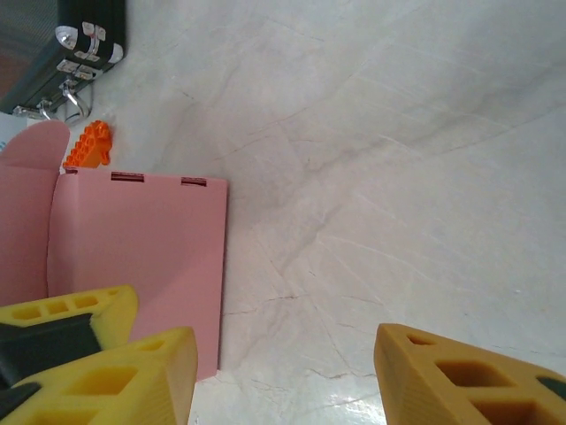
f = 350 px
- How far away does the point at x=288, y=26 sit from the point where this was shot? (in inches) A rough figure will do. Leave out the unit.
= 9
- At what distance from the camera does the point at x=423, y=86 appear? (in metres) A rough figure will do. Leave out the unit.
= 0.17
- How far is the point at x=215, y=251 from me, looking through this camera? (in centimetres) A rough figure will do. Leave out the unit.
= 26
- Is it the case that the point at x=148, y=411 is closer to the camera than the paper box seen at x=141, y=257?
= yes
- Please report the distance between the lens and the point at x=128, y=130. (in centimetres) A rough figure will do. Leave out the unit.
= 38
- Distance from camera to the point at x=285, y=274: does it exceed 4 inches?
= yes
